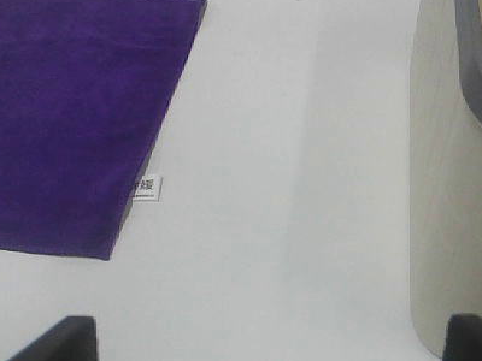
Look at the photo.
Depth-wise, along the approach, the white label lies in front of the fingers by 13.7 in.
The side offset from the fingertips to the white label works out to 3.5 in to the left.
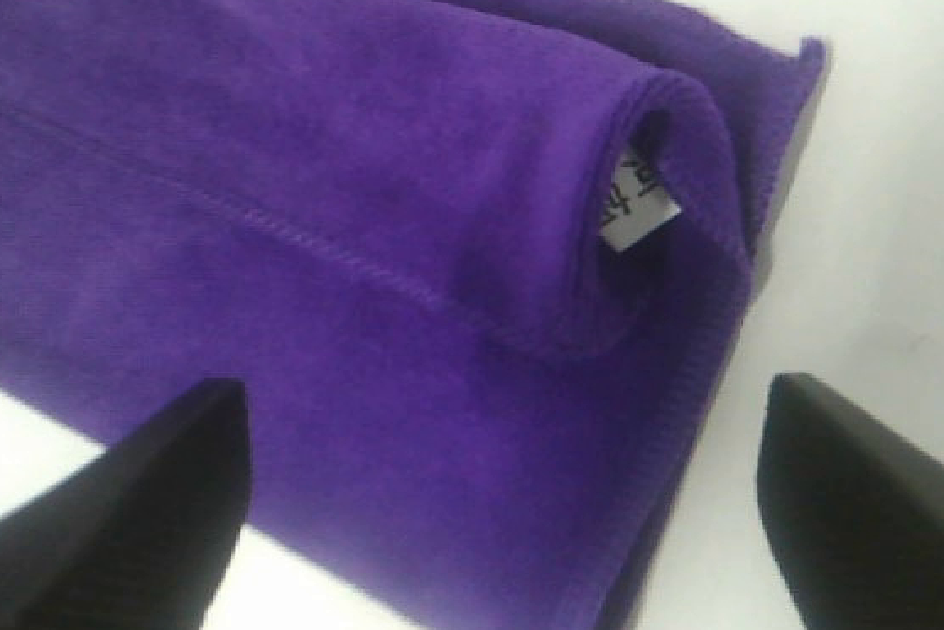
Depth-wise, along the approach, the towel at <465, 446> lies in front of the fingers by 2.0 in.
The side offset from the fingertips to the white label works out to 1.0 in to the right.
